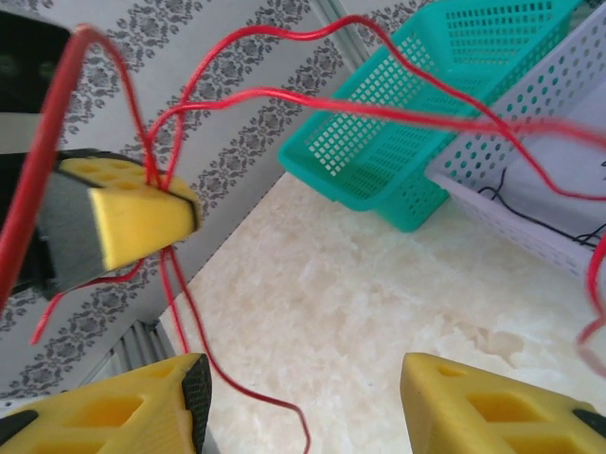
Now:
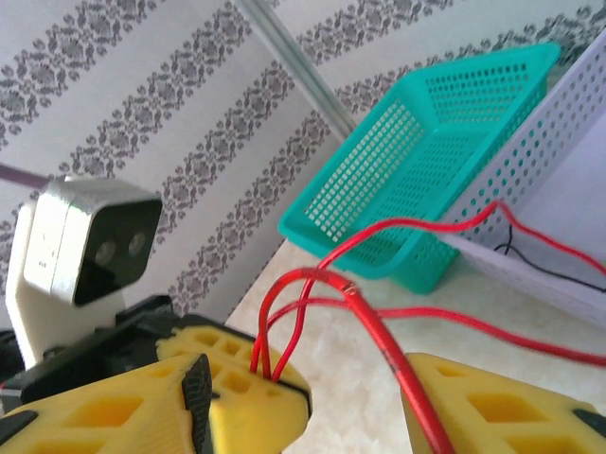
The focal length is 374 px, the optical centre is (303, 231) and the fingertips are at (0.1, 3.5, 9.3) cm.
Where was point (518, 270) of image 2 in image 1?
[498, 214]
